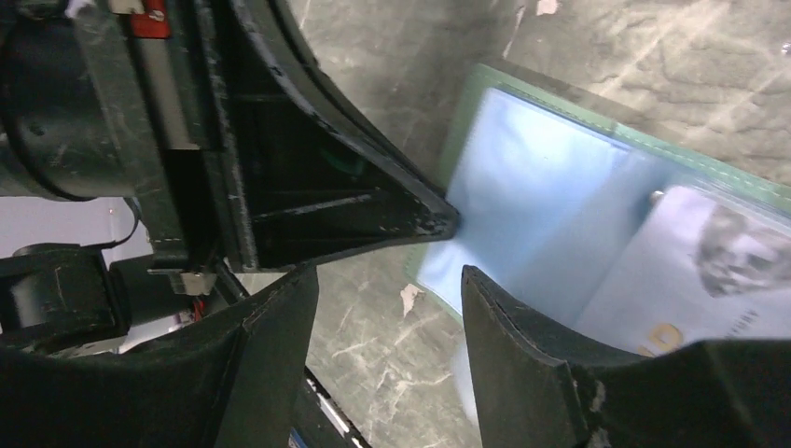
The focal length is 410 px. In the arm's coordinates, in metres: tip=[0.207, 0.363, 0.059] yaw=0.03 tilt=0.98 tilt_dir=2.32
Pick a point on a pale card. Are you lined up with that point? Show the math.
Pale card: pixel (728, 251)
Going straight down, the gripper lands at: (462, 250)
Error right in the picture ≈ 0.093 m
Error up in the picture ≈ 0.016 m
Picture right, in the arm's axes = (cos(yaw), sin(yaw)) = (cos(0.03), sin(0.03)) = (1.000, 0.030)
Picture up, in the arm's axes = (-sin(yaw), cos(yaw)) = (-0.030, 1.000)
Move = error right · picture right + error up · picture up = 0.093 · (1.000, 0.030) + 0.016 · (-0.030, 1.000) = (0.093, 0.019) m
Target = tip + move = (0.207, 0.363) + (0.093, 0.019) = (0.300, 0.382) m
Length of the move = √(0.093² + 0.019²) = 0.095 m
Lined up (within 0.02 m)? 0.095 ≥ 0.02, so no
